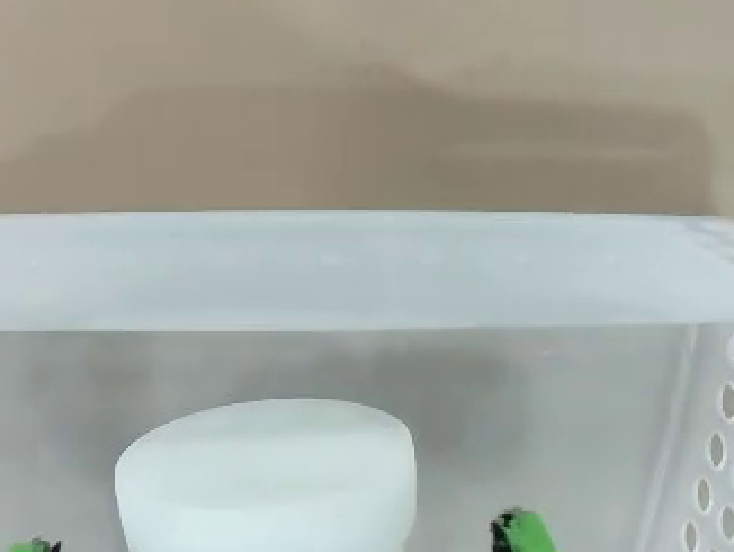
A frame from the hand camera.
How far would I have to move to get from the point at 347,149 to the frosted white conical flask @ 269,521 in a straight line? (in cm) about 7.1 centimeters
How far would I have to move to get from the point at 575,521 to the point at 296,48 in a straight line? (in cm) about 12.5 centimeters
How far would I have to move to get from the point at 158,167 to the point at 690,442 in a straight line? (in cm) about 13.1 centimeters
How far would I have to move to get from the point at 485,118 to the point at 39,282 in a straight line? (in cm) about 9.8 centimeters
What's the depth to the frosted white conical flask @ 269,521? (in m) about 0.118 meters
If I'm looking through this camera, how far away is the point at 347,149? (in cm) about 15.3 centimeters
